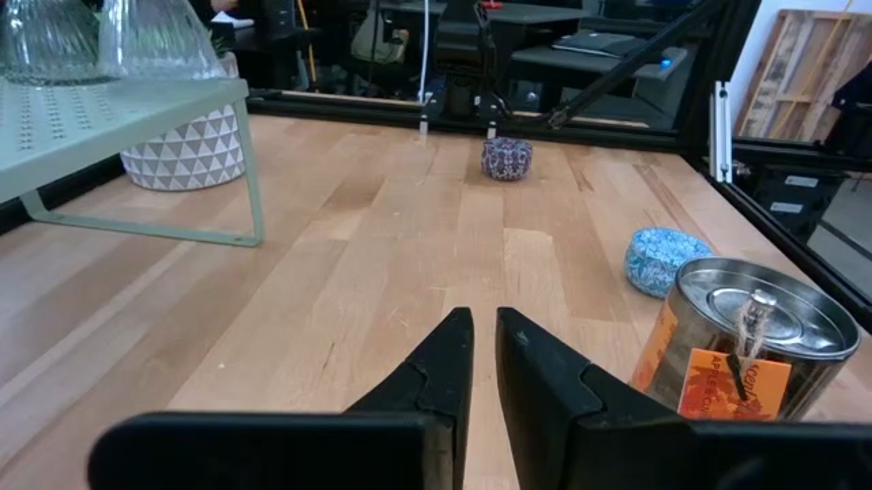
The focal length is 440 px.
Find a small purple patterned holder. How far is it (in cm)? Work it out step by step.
Location: (507, 155)
Opposite edges: (483, 157), (530, 161)
Span in the image = sqrt((530 - 483)**2 + (161 - 157)**2) = 47 px
True span ~ 5.8 cm
Distance = focal length * true span / span in the image = 440 * 5.8 / 47 = 54.3 cm
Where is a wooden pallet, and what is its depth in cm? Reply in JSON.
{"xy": [792, 72], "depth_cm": 324.4}
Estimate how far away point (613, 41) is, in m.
1.306
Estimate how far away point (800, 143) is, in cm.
72.7
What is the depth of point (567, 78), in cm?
107.3
